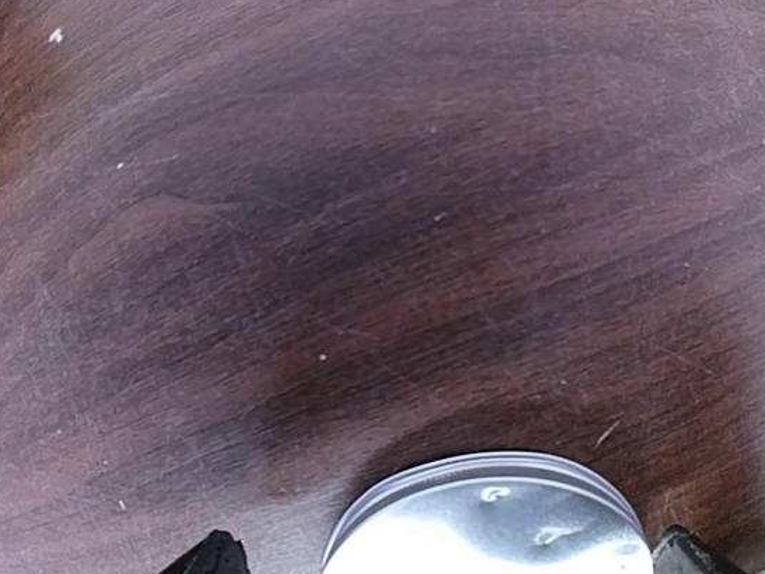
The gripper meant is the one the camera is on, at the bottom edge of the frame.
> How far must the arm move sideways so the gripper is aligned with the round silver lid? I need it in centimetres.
right 0.8 cm
